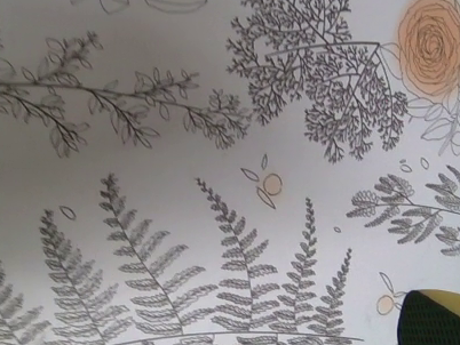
> Does the paper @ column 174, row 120 lie closer than 3 centimetres to the tips of the claw?
No
